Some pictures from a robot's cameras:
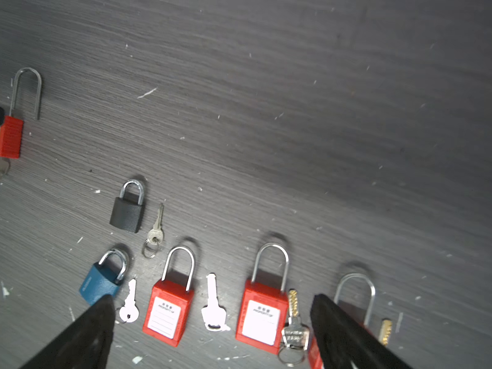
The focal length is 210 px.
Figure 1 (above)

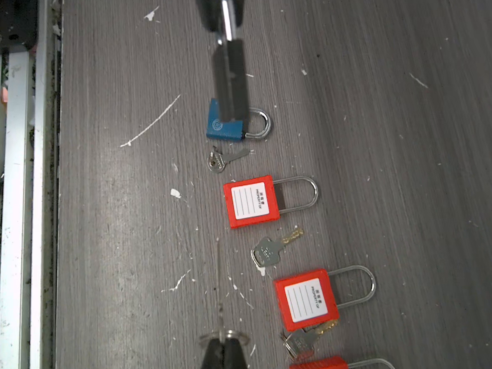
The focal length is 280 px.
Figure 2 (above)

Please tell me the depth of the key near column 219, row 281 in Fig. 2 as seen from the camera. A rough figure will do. 26 centimetres
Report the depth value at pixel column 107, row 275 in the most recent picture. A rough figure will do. 25 centimetres
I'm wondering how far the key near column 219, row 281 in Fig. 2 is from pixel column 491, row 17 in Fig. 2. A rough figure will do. 39 centimetres
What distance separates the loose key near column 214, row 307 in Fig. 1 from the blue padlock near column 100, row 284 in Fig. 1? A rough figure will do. 12 centimetres
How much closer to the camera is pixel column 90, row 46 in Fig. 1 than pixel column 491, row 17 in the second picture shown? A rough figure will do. 11 centimetres
